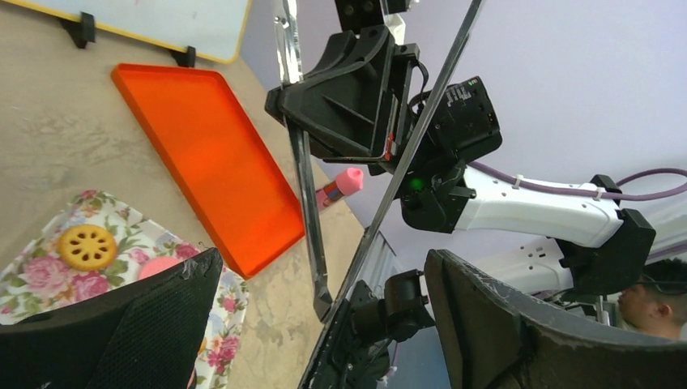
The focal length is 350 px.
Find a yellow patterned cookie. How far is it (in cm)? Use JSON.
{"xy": [87, 247], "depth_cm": 31.0}
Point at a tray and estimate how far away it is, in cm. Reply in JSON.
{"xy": [32, 276], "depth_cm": 27.7}
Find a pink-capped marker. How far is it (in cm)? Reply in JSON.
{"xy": [343, 183], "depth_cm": 59.5}
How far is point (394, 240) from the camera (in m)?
0.848
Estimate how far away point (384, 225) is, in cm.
84.0
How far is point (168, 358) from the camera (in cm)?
10.4
